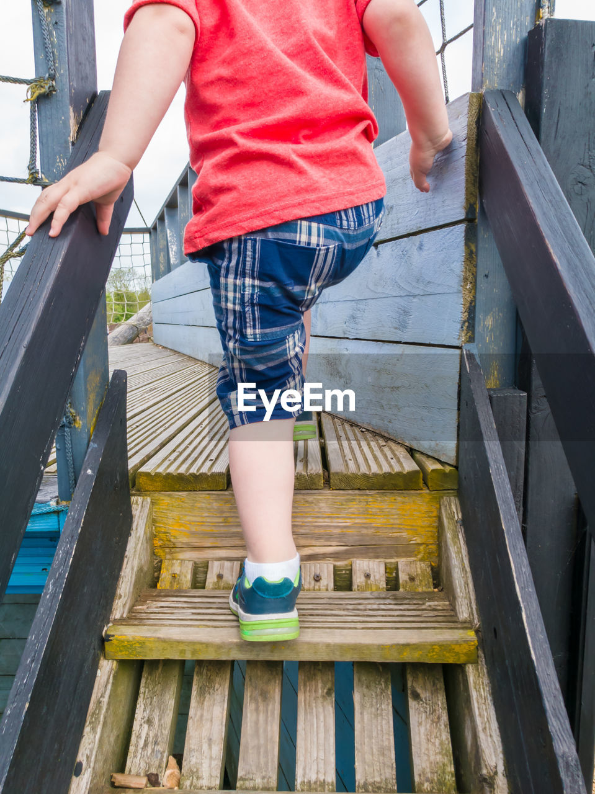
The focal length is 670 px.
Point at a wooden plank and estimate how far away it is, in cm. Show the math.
Location: (319, 628)
Endpoints: (109, 628), (471, 631)
Size in pixels = √((471 - 109)² + (631 - 628)²) = 362 px
Real size ≈ 42.0 cm
Distance = focal length · real size / size in pixels = 670 · 42.0 / 362 = 77.7 cm
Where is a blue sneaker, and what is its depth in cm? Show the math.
Location: (266, 607)
Endpoints: (232, 590), (299, 624)
Size in pixels = √((299 - 232)² + (624 - 590)²) = 75 px
Real size ≈ 8.4 cm
Distance = focal length · real size / size in pixels = 670 · 8.4 / 75 = 75.0 cm
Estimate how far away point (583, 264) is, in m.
0.673
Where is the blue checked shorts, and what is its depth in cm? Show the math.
Location: (278, 297)
Endpoints: (219, 400), (380, 198)
Size in pixels = √((380 - 219)² + (400 - 198)²) = 258 px
Real size ≈ 28.7 cm
Distance = focal length · real size / size in pixels = 670 · 28.7 / 258 = 74.5 cm
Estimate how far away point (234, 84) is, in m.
0.712
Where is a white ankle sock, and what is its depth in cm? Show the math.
Location: (272, 569)
Endpoints: (244, 570), (299, 567)
Size in pixels = √((299 - 244)² + (570 - 567)²) = 55 px
Real size ≈ 6.2 cm
Distance = focal length · real size / size in pixels = 670 · 6.2 / 55 = 75.5 cm
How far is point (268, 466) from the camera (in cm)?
75.6
